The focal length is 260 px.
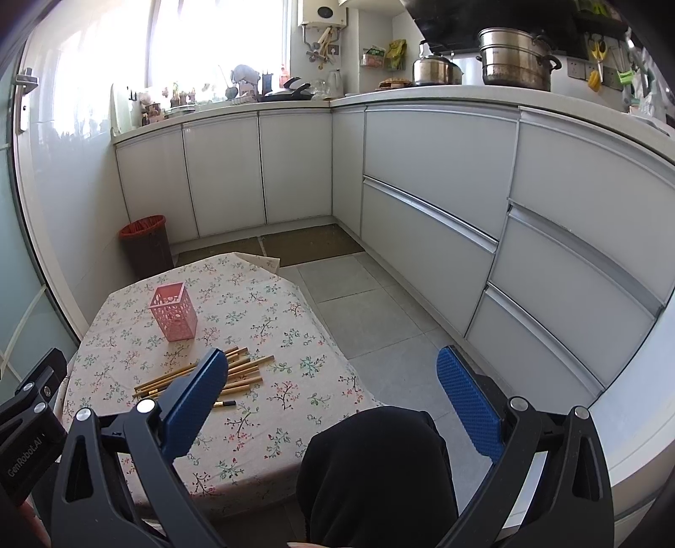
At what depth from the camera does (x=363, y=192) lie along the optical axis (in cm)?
113.4

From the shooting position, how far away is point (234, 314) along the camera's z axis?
0.553 m

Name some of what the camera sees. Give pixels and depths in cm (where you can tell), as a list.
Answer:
- tiled floor (379, 321): 91.2 cm
- red-rimmed bin (145, 244): 96.0 cm
- dark-clothed knee (376, 471)

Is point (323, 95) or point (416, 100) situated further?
point (323, 95)

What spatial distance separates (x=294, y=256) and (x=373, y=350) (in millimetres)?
688

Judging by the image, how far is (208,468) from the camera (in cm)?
26.6

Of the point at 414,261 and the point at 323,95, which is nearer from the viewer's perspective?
the point at 414,261

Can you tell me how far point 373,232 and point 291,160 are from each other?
61.3cm

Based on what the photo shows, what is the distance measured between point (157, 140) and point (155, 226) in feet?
1.529

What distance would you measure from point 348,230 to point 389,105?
0.794 m

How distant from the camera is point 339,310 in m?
0.962

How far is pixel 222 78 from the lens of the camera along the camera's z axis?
1.320m

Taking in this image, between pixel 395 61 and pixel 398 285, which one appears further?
pixel 395 61

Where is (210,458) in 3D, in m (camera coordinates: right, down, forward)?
(-0.179, 0.261, 0.281)

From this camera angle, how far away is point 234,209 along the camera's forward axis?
1326mm

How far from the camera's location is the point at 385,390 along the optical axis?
2.200 ft

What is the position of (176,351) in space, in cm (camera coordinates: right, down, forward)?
(-32.1, 14.9, 45.1)

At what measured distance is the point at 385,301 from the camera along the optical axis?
3.290ft
